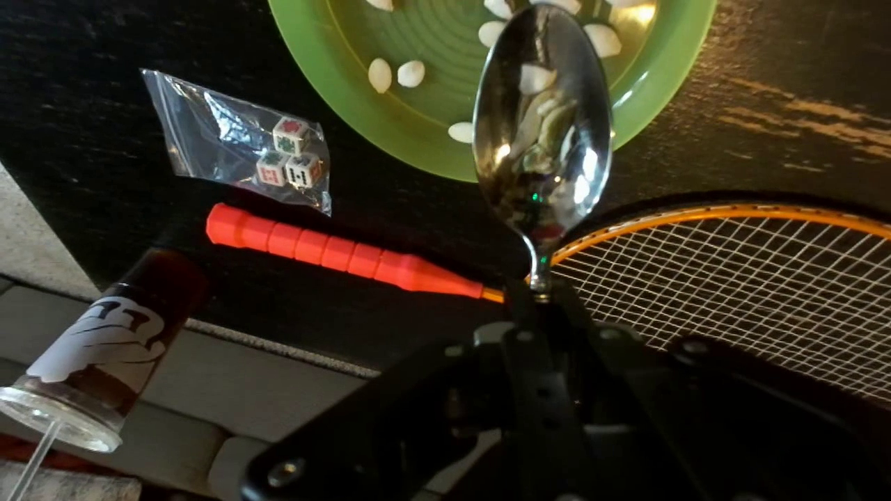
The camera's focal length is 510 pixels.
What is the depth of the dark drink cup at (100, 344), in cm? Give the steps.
Actual size ≈ 15.0 cm
Edges: (56, 423), (154, 250)
Size in the image = √((154 − 56)² + (423 − 250)²) = 199 px
Depth = focal length × actual size ÷ size in the image = 510 × 15.0 ÷ 199 = 38.4 cm
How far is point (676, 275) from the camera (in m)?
0.304
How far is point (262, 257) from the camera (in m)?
0.424
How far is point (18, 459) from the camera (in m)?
1.245
